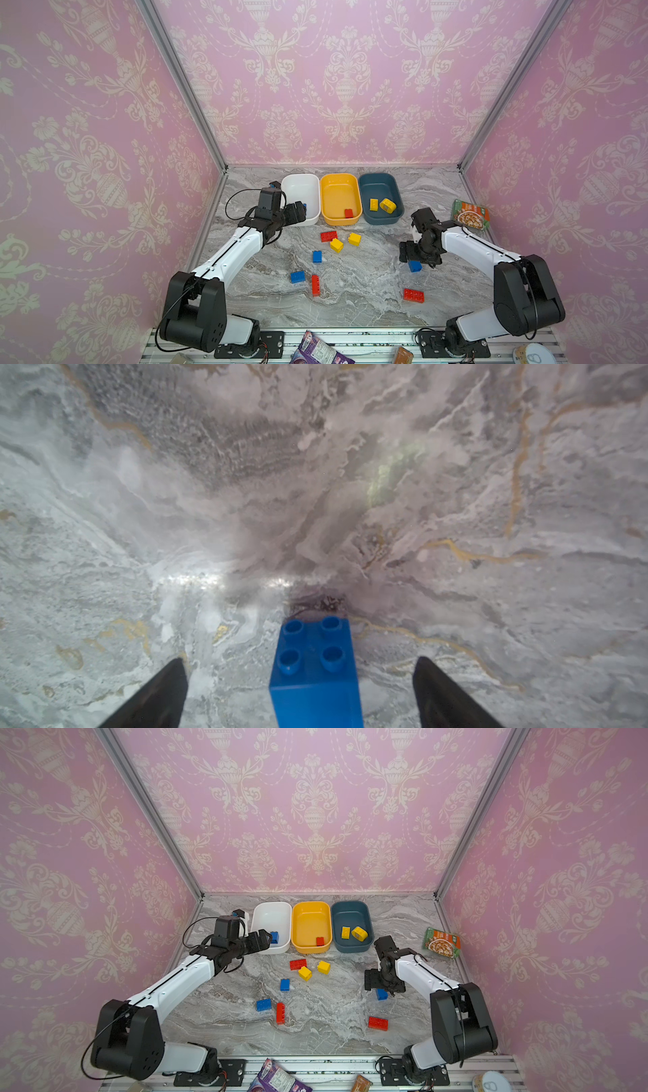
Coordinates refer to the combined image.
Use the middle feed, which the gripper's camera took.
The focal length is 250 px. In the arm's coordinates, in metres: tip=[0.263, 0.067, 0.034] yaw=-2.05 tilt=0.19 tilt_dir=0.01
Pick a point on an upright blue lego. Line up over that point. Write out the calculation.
Upright blue lego: pixel (315, 690)
Spot straight below the gripper: (294, 672)
Gap right in the image ~ 0.008 m
Gap up in the image ~ -0.002 m
Image right, in the arm's axes = (cos(yaw), sin(yaw)) = (cos(-2.05), sin(-2.05)) = (-0.461, -0.887)
Image up, in the arm's axes = (-sin(yaw), cos(yaw)) = (0.887, -0.461)
Move = gap right * image right + gap up * image up = 0.008 * (-0.461, -0.887) + (-0.002) * (0.887, -0.461) = (-0.005, -0.006) m
New position = tip + move = (0.263, 0.067) + (-0.005, -0.006) = (0.258, 0.061) m
Length of the move = sqrt((-0.005)**2 + (-0.006)**2) = 0.008 m
Lined up to begin with (within 0.02 m)? 0.008 < 0.02, so yes
